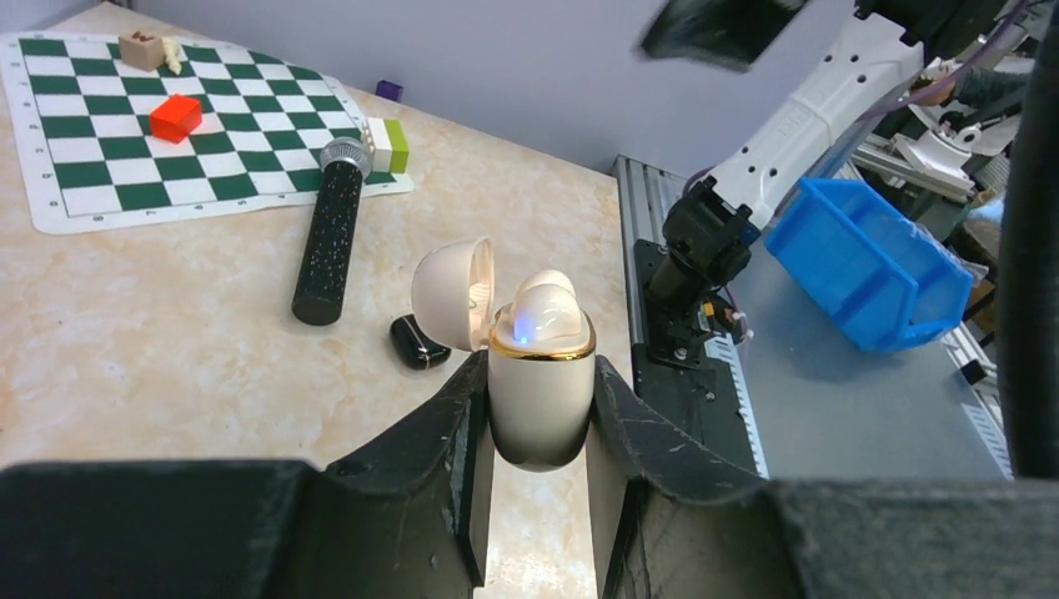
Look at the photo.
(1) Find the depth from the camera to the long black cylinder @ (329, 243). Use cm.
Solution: 48
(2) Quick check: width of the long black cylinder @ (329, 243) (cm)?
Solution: 4
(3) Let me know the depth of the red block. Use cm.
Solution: 54
